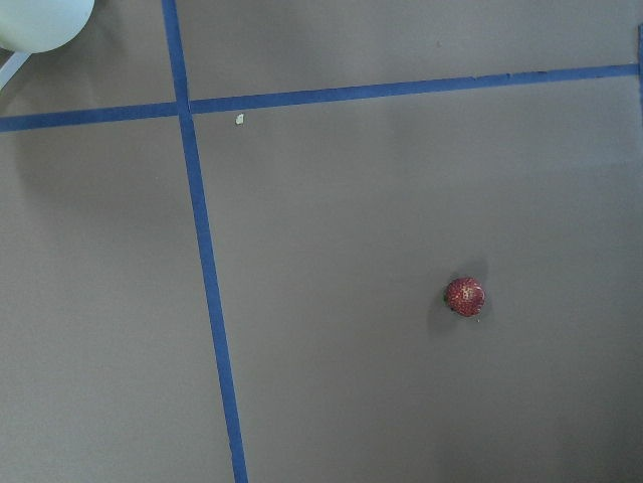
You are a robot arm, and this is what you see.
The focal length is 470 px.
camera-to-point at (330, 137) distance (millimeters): 362
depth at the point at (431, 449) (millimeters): 394
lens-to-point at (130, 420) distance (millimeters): 344
